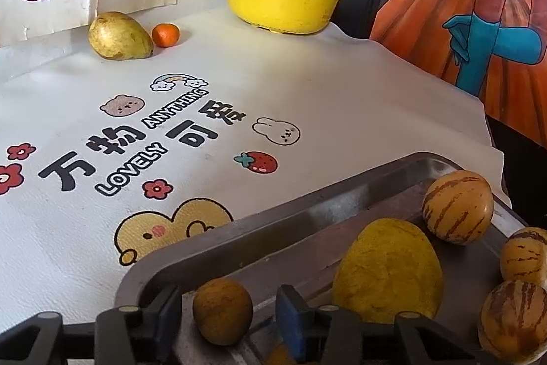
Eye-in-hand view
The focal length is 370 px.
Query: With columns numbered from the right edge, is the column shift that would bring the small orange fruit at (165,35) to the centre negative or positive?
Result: Negative.
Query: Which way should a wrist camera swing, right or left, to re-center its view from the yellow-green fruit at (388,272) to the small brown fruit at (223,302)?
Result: Left.
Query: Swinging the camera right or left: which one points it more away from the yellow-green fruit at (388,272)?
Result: Left.
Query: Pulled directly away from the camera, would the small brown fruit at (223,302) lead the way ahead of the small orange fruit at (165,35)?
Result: No.
